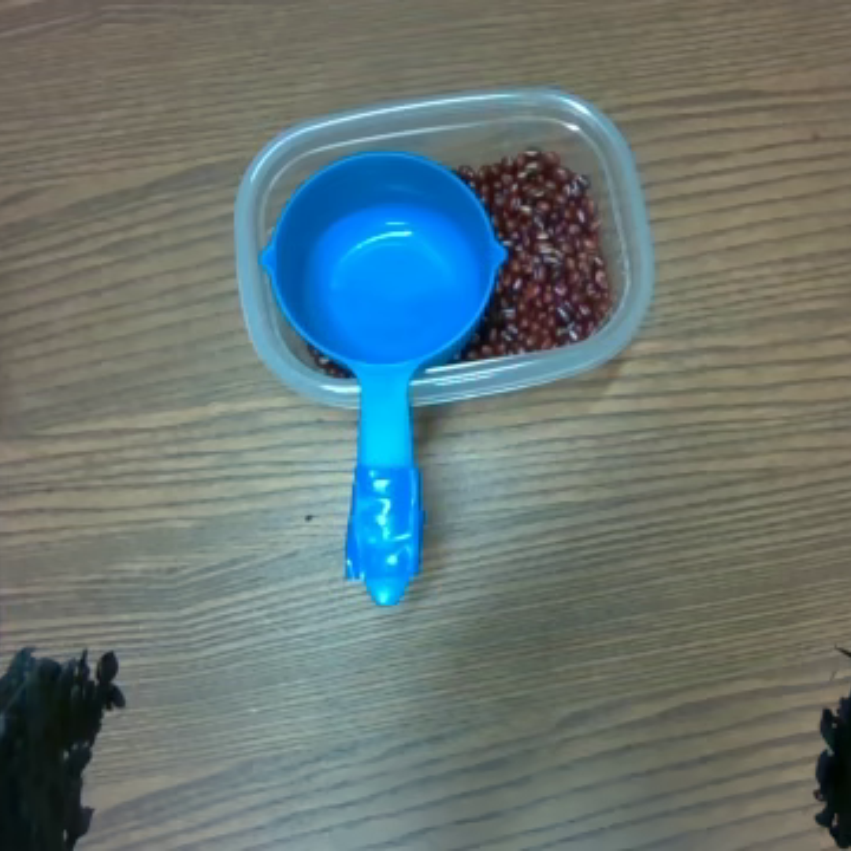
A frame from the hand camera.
<question>How far is the blue scoop seen at <381, 258> in front of your fingers, counting only the gripper's forward direction? Report lengths in centimetres. No need to be exact.</question>
<answer>26 centimetres.</answer>
<question>Exercise: find the lateral displacement from the fingertips to the blue scoop seen at <381, 258>. Report lengths in centimetres. No need to be exact.</question>
<answer>4 centimetres to the left, roughly.</answer>
<question>What move in the plane normal to the approach direction makes the tool tip face the bowl seen at <471, 128> head-on? Report lengths in centimetres. No need to be exact.</question>
<answer>Just 0 centimetres to the left and 5 centimetres up.</answer>
